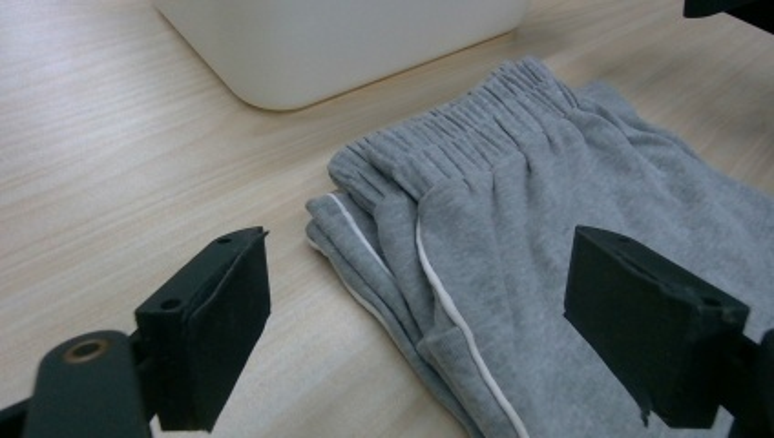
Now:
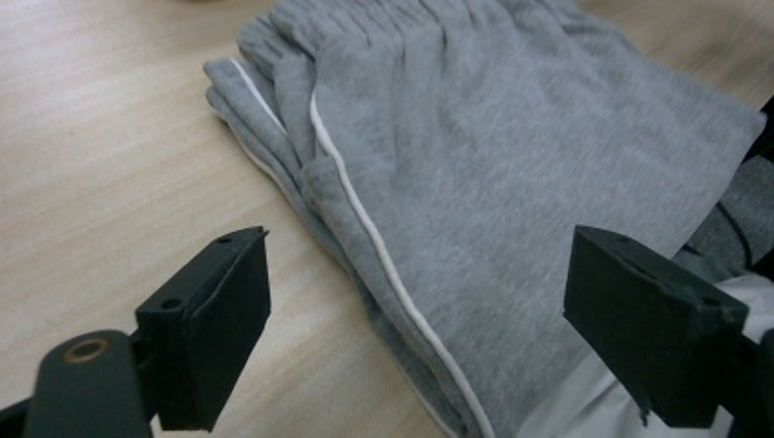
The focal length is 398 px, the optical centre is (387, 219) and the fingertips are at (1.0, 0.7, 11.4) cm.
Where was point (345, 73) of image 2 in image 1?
[454, 225]
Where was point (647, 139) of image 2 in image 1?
[728, 263]
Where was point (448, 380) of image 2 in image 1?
out of view
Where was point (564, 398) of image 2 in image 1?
out of view
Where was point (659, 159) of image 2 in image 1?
[744, 285]
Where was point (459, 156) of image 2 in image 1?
[558, 297]
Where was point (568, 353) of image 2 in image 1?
out of view
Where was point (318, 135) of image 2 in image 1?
[437, 296]
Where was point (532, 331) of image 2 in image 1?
out of view
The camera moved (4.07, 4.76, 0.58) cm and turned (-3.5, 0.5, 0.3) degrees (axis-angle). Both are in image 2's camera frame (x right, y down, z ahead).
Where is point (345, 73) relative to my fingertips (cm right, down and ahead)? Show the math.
In image 1: (454, 225)
Lens distortion: small
Corrected for the turn = (454, 225) rotated by (3.5, -0.5, -0.3) degrees = (450, 200)
Parallax in y = 200 - 73 = 127 px
Pixels from centre = 200 - 219 = -19 px
Depth = (focal length * move down - pixels from centre * move ahead) / parallax = (398 * 4.76 - (-19) * 0.58) / 127 = (1894.48 - (-11.02)) / 127 = 1905.5 / 127 = 15.0 cm
Right of the camera = (x - centre x) * depth / focal length = (345 - 387) * 15.0 / 398 = -1.6 cm
Down from the camera = (y - centre y) * depth / focal length = (73 - 219) * 15.0 / 398 = -5.5 cm
From the fingertips = (right, down, depth) - fingertips = (-1.6, -5.5, 15.0) - (1.0, 0.7, 11.4) = (-2.6, -6.2, 3.6) cm
Between the fingers? no
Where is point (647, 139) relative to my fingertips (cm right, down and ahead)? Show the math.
In image 1: (728, 263)
Lens distortion: small
Corrected for the turn = (728, 263) rotated by (3.5, -0.5, -0.3) degrees = (721, 237)
Parallax in y = 237 - 139 = 98 px
Pixels from centre = 237 - 219 = 18 px
Depth = (focal length * move down - pixels from centre * move ahead) / parallax = (398 * 4.76 - 18 * 0.58) / 98 = (1894.48 - 10.44) / 98 = 1884.04 / 98 = 19.2 cm
Right of the camera ~ 12.7 cm
Down from the camera ~ -3.9 cm
From the fingertips = (right, down, depth) - fingertips = (12.7, -3.9, 19.2) - (1.0, 0.7, 11.4) = (11.7, -4.6, 7.8) cm
Between the fingers? no
